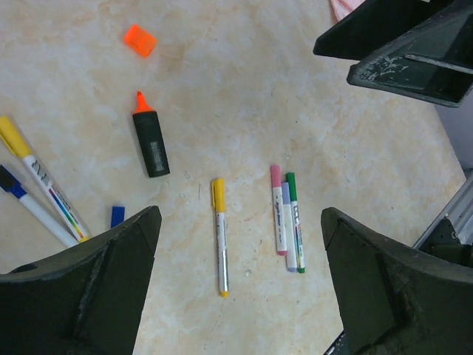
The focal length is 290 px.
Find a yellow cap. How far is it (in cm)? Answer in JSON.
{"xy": [217, 184], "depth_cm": 35.6}
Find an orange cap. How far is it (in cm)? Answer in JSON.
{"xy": [142, 42], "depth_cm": 33.7}
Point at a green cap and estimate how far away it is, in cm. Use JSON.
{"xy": [290, 177], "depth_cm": 41.0}
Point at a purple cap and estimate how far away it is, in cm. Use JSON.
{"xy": [286, 199], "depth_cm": 40.0}
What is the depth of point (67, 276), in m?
0.071
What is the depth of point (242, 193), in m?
0.380
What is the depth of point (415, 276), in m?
0.068
